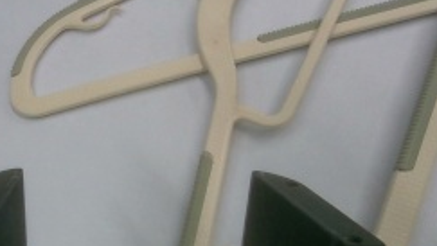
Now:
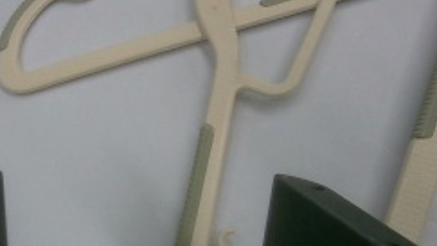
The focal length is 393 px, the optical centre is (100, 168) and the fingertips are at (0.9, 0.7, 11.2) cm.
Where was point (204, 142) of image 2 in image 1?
[203, 169]
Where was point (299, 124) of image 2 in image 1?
[292, 154]
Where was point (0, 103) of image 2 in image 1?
[13, 125]
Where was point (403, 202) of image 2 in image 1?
[387, 230]
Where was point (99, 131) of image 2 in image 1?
[105, 156]
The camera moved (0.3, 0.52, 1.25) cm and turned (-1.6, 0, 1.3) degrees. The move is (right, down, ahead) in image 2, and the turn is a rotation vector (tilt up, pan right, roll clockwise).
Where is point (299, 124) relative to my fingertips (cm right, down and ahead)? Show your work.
Match in image 1: (292, 154)
Lens distortion: small
Corrected for the turn = (292, 154) rotated by (1.6, 0, -1.3) degrees = (292, 139)
Disparity in y = 139 - 124 = 15 px
Pixels from centre = 139 - 168 = -29 px
Depth = (focal length * move down - pixels from centre * move ahead) / disparity = (393 * 0.52 - (-29) * 1.25) / 15 = (204.36 - (-36.25)) / 15 = 240.61 / 15 = 16.0 cm
Right of the camera = (x - centre x) * depth / focal length = (299 - 100) * 16.0 / 393 = 8.1 cm
Down from the camera = (y - centre y) * depth / focal length = (124 - 168) * 16.0 / 393 = -1.8 cm
Offset = (right, down, depth) - fingertips = (8.1, -1.8, 16.0) - (0.9, 0.7, 11.2) = (7.2, -2.5, 4.8) cm
If I closed now, would that point be between the fingertips? no
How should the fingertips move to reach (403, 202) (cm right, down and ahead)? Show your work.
Match in image 1: (387, 230)
Lens distortion: small
Corrected for the turn = (387, 230) rotated by (1.6, 0, -1.3) degrees = (387, 212)
Disparity in x = 387 - 403 = -16 px
Pixels from centre = 387 - 100 = 287 px
Depth = (focal length * move right - pixels from centre * move ahead) / disparity = (393 * 0.3 - 287 * 1.25) / (-16) = (117.9 - 358.75) / (-16) = -240.85 / (-16) = 15.1 cm
Right of the camera ≈ 11.8 cm
Down from the camera ≈ 1.3 cm
Offset = (right, down, depth) - fingertips = (11.8, 1.3, 15.1) - (0.9, 0.7, 11.2) = (10.9, 0.6, 3.9) cm
If I closed now, would that point be between the fingertips? no
